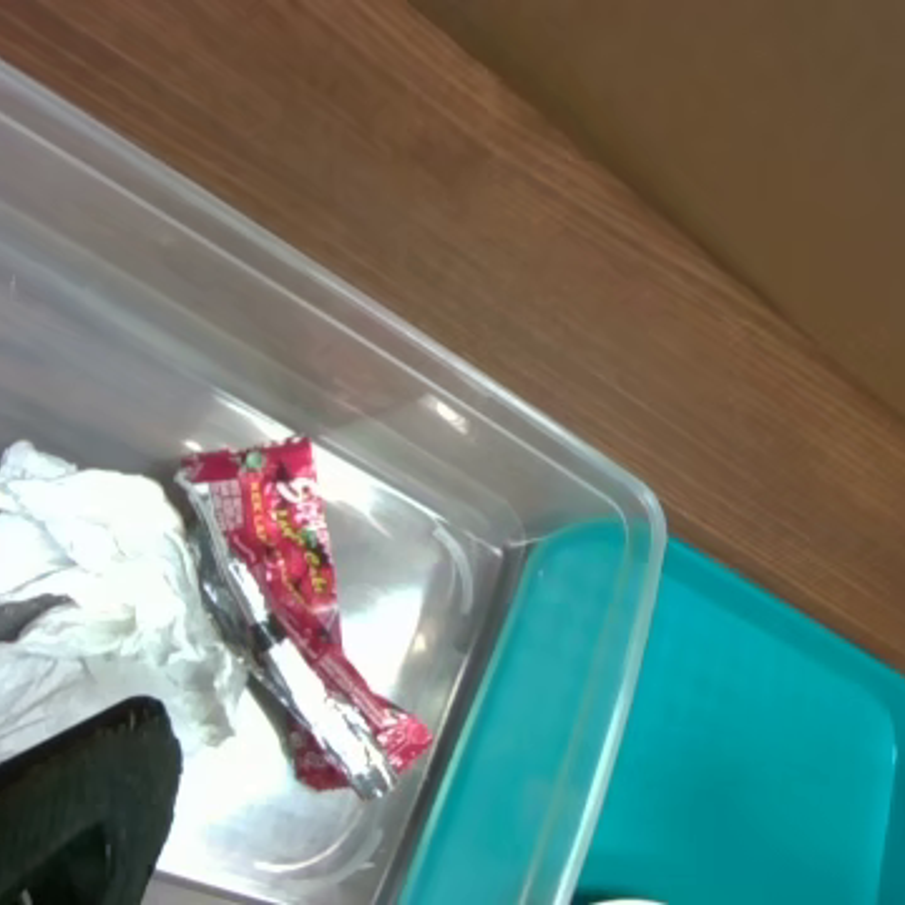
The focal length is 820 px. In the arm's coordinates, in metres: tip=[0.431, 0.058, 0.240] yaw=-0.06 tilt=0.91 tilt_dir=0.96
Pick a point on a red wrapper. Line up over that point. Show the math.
Red wrapper: pixel (257, 478)
Where the gripper would land: (193, 704)
Gap right in the image ≈ 0.010 m
Gap up in the image ≈ 0.078 m
Image right, in the arm's axes = (cos(yaw), sin(yaw)) = (cos(-0.06), sin(-0.06)) = (0.998, -0.060)
Image up, in the arm's axes = (-sin(yaw), cos(yaw)) = (0.060, 0.998)
Move = gap right × image right + gap up × image up = 0.010 × (0.998, -0.060) + 0.078 × (0.060, 0.998) = (0.015, 0.077) m
Goal = tip + move = (0.431, 0.058) + (0.015, 0.077) = (0.446, 0.135) m
Distance to move = √(0.015² + 0.077²) = 0.078 m
Already lined up (within 0.02 m)? 0.078 ≥ 0.02, so no
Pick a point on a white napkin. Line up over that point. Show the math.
White napkin: pixel (79, 541)
Where the gripper would land: (193, 704)
Gap right in the image ≈ -0.042 m
Gap up in the image ≈ 0.051 m
Image right, in the arm's axes = (cos(yaw), sin(yaw)) = (cos(-0.06), sin(-0.06)) = (0.998, -0.060)
Image up, in the arm's axes = (-sin(yaw), cos(yaw)) = (0.060, 0.998)
Move = gap right × image right + gap up × image up = -0.042 × (0.998, -0.060) + 0.051 × (0.060, 0.998) = (-0.039, 0.053) m
Goal = tip + move = (0.431, 0.058) + (-0.039, 0.053) = (0.392, 0.111) m
Distance to move = √((-0.039)² + 0.053²) = 0.066 m
Already lined up (within 0.02 m)? 0.066 ≥ 0.02, so no
